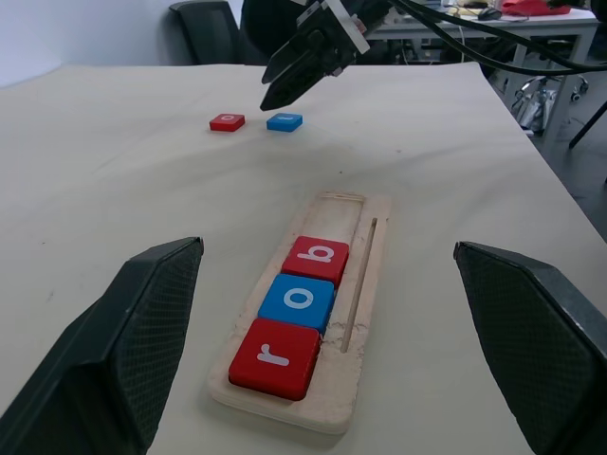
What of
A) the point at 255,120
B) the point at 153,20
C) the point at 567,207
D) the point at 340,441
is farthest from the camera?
the point at 153,20

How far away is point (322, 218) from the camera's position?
0.240 m

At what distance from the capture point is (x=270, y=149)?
13.66 inches

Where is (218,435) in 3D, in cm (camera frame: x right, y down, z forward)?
(-3.0, 7.3, 13.2)

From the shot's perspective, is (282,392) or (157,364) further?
(282,392)

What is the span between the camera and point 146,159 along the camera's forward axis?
0.349 metres

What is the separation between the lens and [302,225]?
0.233 metres

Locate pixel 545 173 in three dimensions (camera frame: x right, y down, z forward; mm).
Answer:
(192, -45, 292)

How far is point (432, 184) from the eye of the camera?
283mm

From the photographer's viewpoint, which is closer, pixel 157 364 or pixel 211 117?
pixel 157 364

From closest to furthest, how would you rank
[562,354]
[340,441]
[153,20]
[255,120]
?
[562,354]
[340,441]
[255,120]
[153,20]

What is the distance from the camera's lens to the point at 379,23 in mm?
305

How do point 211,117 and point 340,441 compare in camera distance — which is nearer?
point 340,441

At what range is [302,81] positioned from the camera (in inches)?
13.62

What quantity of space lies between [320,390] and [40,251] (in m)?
0.203

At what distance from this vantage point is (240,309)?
7.19 inches

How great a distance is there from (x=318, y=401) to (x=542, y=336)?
0.285ft

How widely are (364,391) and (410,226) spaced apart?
4.74 inches

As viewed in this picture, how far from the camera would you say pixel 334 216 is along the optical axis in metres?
0.242

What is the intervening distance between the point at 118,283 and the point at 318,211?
18.6 centimetres

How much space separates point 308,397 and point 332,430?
0.53 inches

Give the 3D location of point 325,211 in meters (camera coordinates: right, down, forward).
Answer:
(0.015, -0.012, 0.247)
